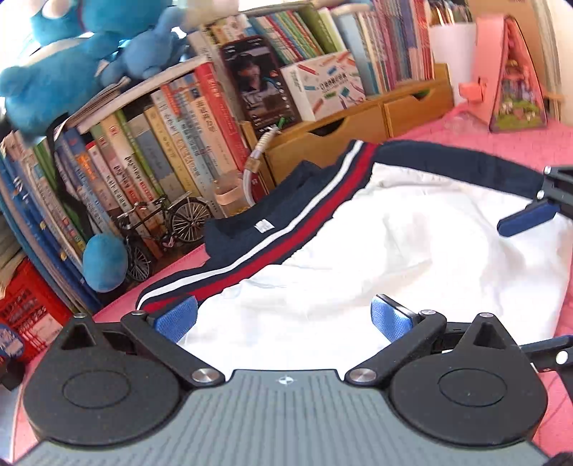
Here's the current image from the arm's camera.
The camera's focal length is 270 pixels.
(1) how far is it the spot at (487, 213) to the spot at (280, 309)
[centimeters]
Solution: 20.8
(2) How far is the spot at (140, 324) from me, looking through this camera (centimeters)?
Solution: 8.0
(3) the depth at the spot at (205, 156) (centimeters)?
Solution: 36.7
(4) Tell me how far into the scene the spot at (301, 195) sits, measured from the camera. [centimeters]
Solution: 30.0
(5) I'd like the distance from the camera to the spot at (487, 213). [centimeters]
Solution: 20.0
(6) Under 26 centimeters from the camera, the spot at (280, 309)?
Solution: yes
